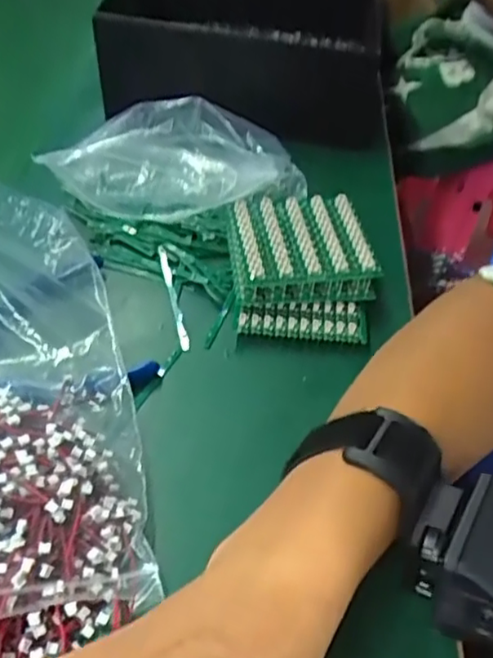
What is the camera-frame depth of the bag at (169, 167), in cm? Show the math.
Opposite edges: (33, 157), (305, 195)
Actual size across the line of sight ≈ 20.0 cm
Apparent size = √((305 - 33)² + (195 - 157)²) = 275 px
Focal length ≈ 610 px
Depth = focal length × actual size / apparent size = 610 × 20.0 / 275 = 44.4 cm
